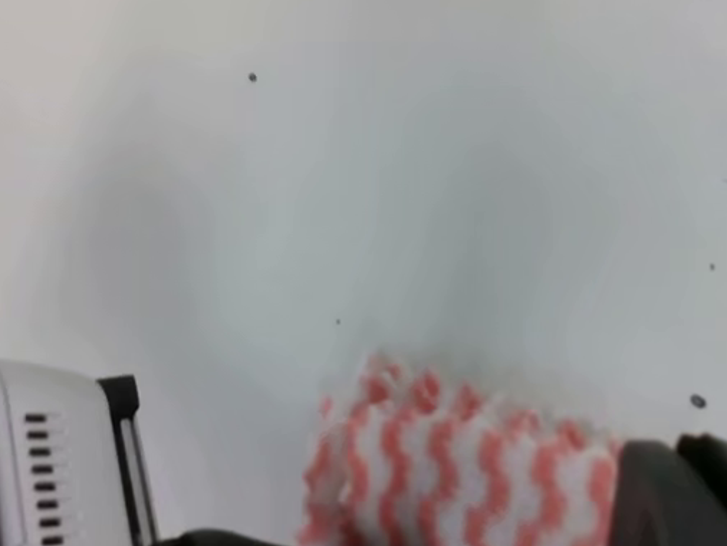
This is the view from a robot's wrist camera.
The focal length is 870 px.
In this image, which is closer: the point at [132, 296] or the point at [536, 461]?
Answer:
the point at [536, 461]
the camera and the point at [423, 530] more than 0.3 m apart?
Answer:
no
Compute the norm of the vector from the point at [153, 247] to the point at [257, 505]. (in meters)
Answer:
0.089 m
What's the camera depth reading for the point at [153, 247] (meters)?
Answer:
0.282 m
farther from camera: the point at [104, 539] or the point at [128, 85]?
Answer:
the point at [128, 85]
